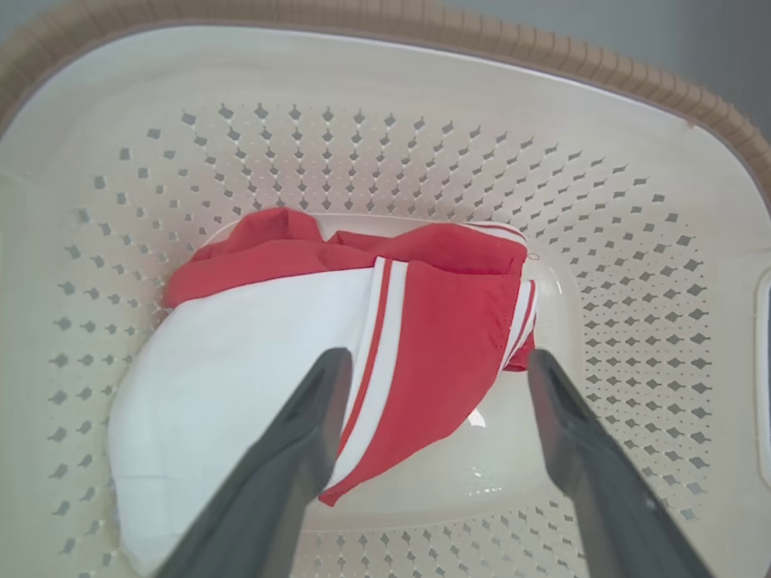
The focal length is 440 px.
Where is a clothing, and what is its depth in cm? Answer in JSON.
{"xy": [416, 298], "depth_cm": 20.5}
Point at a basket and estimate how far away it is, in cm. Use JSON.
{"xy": [157, 116], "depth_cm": 15.0}
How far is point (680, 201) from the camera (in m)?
0.207
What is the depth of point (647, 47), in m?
0.330
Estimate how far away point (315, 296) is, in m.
0.205
